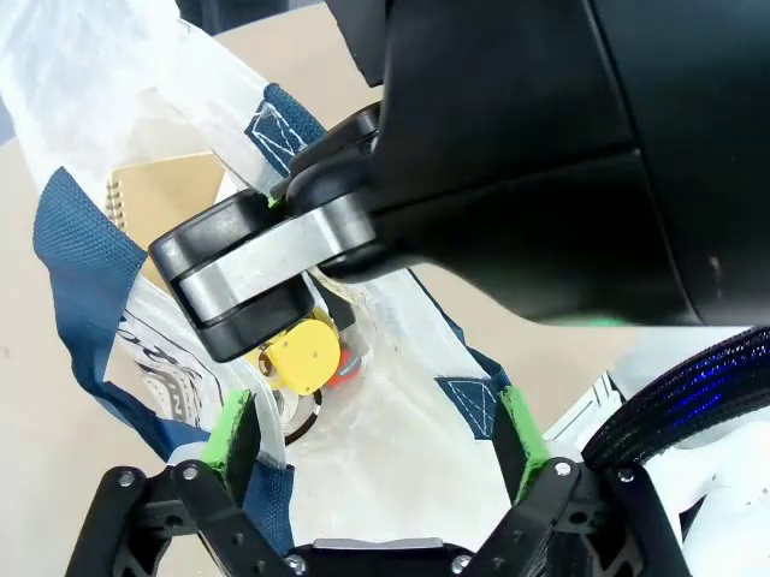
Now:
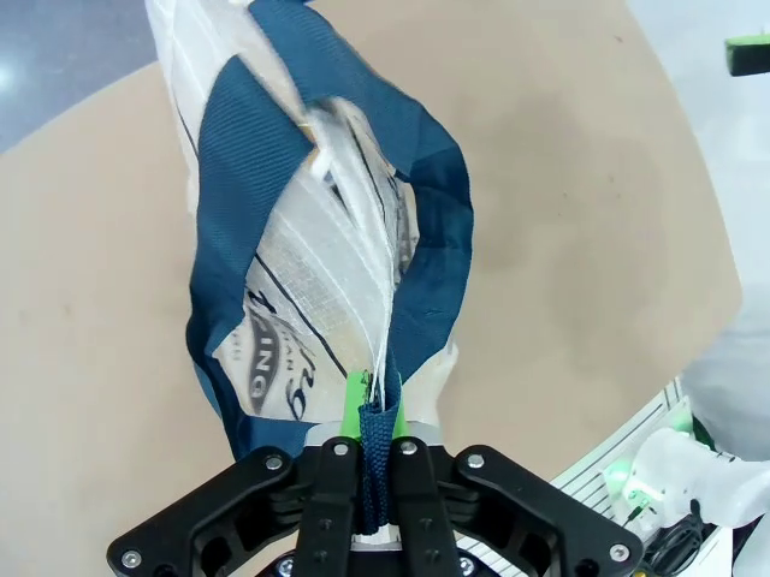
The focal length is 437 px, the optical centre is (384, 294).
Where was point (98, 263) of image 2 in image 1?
[30, 308]
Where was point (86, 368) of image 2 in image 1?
[28, 412]
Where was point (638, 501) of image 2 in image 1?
hidden
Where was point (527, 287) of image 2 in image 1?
[443, 304]
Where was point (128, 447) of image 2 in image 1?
[75, 486]
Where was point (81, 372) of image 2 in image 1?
[24, 416]
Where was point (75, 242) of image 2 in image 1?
[7, 288]
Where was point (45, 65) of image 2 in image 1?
out of view
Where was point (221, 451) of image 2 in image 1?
hidden
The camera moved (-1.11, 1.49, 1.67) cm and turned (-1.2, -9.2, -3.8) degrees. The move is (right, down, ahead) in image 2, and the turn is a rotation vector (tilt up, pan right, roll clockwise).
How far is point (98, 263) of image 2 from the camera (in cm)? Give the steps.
Same point in image 1: (30, 308)
Lens distortion: too large to triangulate
Estimated depth: about 35.1 cm
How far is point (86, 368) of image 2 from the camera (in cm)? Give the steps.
Same point in image 1: (28, 412)
Lens distortion: too large to triangulate
Estimated depth: about 35.0 cm
